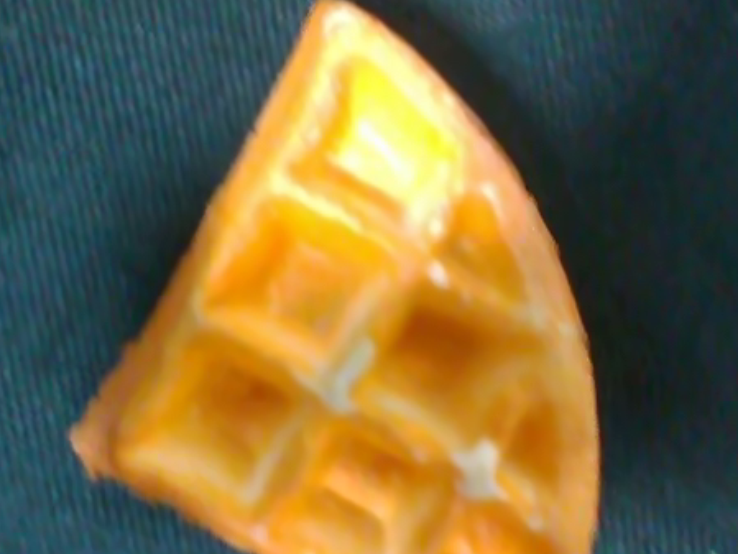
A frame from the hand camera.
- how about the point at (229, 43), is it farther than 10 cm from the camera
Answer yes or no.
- yes
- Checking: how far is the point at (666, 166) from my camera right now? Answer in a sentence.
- That's 17.9 cm.
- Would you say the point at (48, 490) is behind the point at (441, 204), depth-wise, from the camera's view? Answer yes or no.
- yes
